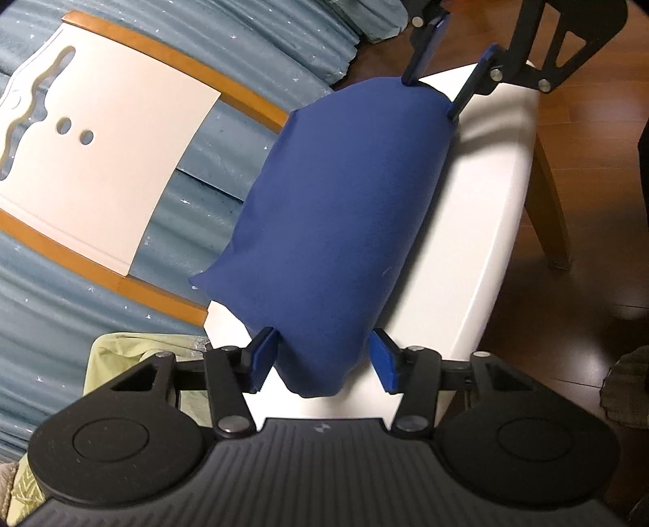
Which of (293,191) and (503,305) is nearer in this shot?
(293,191)

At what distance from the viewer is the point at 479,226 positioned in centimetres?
16.8

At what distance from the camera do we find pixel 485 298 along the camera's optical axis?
0.155m

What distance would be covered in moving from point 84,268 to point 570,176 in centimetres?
103.1

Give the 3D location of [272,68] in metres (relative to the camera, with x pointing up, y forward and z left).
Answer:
(1.014, 1.309, 0.270)

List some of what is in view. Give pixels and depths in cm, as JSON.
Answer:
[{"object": "folded dark blue garment", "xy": [341, 227], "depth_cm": 16.7}, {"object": "chair", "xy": [491, 211], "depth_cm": 16.5}]

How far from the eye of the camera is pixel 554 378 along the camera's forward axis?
46.0 cm

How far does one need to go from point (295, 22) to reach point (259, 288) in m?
1.884

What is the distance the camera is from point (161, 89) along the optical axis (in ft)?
1.222

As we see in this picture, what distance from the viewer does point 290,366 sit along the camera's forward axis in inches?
6.28

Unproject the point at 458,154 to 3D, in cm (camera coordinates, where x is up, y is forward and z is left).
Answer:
(8.3, 20.0, -9.9)

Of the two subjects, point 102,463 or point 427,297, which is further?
point 427,297

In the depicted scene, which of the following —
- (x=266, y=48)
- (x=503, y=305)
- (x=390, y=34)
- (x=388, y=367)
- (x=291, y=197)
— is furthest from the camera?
(x=390, y=34)

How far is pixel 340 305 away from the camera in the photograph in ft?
0.514

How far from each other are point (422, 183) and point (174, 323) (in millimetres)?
1206

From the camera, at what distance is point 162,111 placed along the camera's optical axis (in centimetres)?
38.4

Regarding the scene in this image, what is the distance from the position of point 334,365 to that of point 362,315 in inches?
1.20

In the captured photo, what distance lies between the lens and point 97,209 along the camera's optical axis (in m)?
0.350
